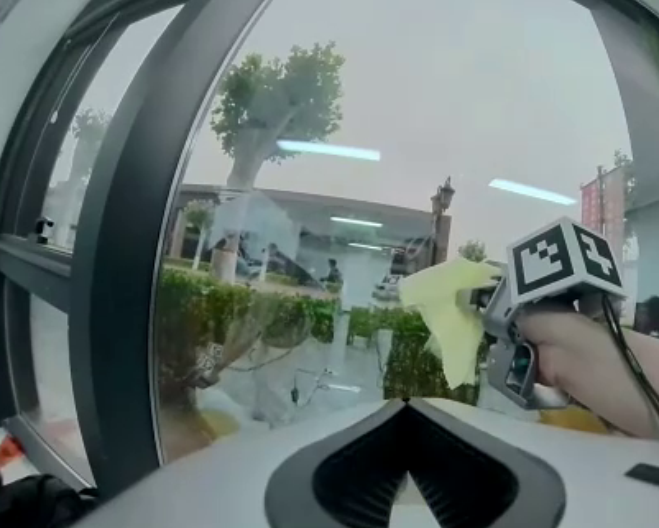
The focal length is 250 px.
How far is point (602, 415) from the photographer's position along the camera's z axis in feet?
0.314

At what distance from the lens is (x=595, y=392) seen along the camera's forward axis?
0.102m

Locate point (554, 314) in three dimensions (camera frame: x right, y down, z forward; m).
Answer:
(0.179, 0.040, 0.144)

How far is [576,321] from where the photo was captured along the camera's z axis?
0.130m

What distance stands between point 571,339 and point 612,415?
72mm

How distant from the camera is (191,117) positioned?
0.444 meters

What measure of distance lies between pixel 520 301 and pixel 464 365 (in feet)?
0.414

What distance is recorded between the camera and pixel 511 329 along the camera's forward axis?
169 millimetres

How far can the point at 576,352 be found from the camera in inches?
4.81

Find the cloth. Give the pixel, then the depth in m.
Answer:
[442, 313], 0.291 m

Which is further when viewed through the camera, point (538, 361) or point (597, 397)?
point (538, 361)

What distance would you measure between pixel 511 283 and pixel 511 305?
0.062 feet

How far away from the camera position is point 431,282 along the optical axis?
0.315 metres

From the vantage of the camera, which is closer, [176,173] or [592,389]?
[592,389]

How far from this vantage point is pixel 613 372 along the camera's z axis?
0.306ft

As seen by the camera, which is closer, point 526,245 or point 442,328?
point 526,245

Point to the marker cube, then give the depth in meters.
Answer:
(564, 260), 0.131 meters

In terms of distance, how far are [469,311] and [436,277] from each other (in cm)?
6.8

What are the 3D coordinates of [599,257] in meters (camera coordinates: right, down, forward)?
(0.206, -0.009, 0.121)
